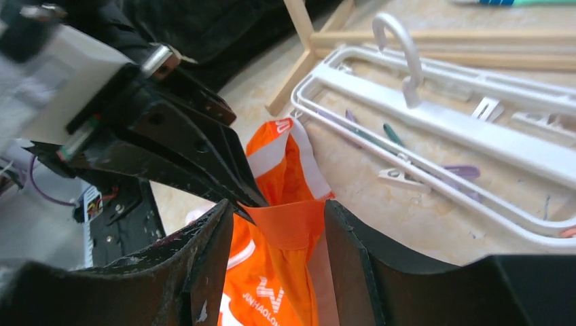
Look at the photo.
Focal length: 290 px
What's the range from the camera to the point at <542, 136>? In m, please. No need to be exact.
0.27 meters
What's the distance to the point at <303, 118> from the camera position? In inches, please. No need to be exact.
17 inches
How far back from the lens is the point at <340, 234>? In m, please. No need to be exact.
0.11 meters
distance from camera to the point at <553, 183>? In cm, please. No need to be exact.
25 centimeters
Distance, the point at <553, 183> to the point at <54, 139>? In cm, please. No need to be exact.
36 centimeters
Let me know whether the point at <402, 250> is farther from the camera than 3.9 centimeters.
Yes
